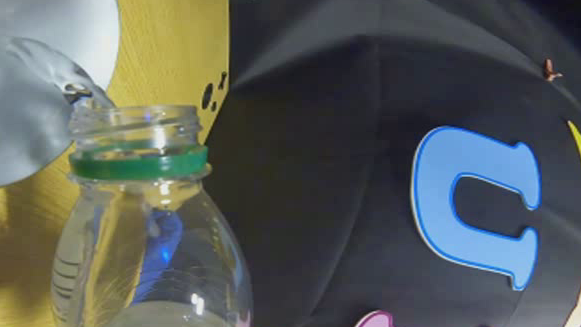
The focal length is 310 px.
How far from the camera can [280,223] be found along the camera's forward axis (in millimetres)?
492

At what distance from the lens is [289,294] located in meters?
0.430

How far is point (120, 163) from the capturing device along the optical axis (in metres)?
0.066

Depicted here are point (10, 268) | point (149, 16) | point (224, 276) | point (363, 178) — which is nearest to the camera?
point (224, 276)

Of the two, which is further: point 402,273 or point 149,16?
point 402,273

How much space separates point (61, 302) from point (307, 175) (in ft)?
1.602

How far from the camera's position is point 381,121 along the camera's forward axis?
1.901 feet

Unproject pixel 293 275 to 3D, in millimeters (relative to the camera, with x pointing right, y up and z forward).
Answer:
(13, -192, 447)

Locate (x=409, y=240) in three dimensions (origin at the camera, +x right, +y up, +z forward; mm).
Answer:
(224, -127, 480)

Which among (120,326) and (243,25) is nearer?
(120,326)

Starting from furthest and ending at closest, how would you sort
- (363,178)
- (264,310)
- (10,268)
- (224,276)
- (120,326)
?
(363,178) → (264,310) → (10,268) → (224,276) → (120,326)

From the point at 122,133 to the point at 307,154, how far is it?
49.9 cm

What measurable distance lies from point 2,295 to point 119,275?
14.6cm

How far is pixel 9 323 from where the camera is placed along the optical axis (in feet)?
0.357

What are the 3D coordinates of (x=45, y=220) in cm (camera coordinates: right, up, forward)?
(-16.1, -3.8, 15.0)

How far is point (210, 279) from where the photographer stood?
0.079 meters

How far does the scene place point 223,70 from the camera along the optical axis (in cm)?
53.1

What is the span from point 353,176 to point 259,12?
44.1 centimetres

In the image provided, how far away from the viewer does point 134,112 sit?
7.0cm

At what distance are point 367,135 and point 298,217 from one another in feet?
0.771

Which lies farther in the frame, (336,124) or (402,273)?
(336,124)

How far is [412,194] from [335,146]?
178 millimetres

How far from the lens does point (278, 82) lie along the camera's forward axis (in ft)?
2.060
